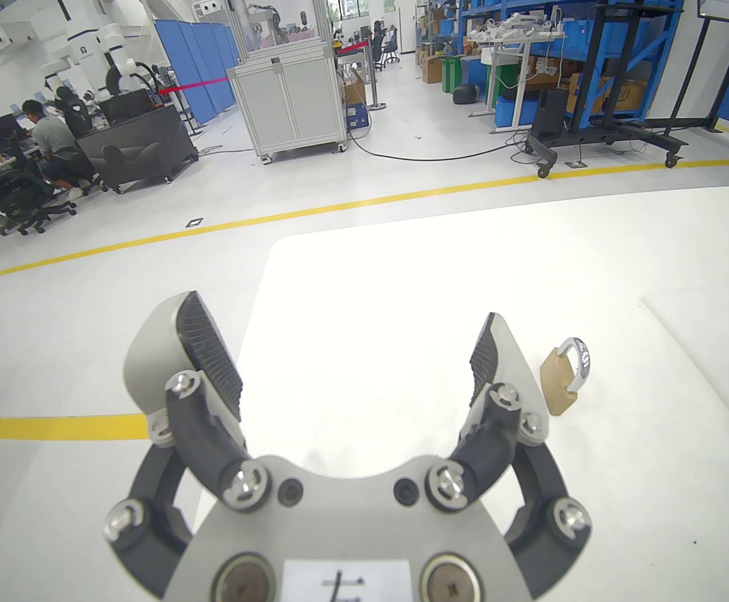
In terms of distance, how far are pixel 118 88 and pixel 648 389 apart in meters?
4.04

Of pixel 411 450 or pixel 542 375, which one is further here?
pixel 542 375

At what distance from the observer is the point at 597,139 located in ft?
6.33

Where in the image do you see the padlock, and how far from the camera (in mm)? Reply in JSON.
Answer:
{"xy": [563, 378], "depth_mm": 209}

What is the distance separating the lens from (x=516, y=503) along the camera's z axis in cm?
17.6

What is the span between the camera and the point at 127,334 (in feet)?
4.33

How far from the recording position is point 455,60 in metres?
3.64

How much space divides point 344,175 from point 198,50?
217.11 inches

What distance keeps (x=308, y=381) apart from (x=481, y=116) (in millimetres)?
3651

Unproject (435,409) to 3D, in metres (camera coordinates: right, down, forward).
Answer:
(0.061, 0.093, 0.236)

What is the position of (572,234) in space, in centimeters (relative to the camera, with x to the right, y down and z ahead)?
(27.9, -8.9, 36.7)

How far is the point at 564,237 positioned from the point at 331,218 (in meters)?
1.63

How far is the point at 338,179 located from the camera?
2277mm

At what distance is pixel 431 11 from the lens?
505.2 centimetres

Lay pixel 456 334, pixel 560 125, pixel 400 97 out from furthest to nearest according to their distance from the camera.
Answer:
1. pixel 400 97
2. pixel 560 125
3. pixel 456 334

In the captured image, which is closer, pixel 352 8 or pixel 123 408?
pixel 123 408

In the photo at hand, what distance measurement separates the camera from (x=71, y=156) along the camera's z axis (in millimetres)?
2743

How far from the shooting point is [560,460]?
0.651 ft
